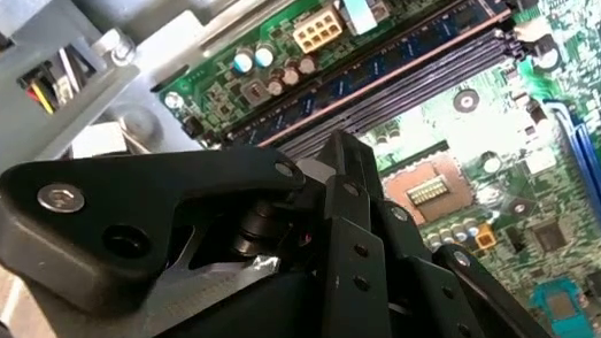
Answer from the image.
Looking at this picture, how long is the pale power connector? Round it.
roughly 2 centimeters
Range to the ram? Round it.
roughly 18 centimeters
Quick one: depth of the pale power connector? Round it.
roughly 18 centimeters
